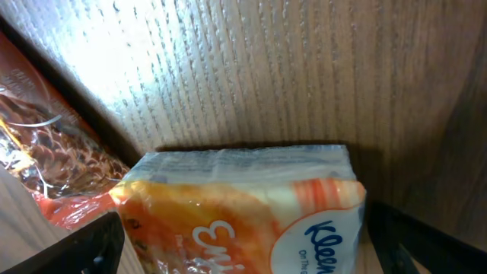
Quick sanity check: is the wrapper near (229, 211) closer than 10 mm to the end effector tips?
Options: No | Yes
No
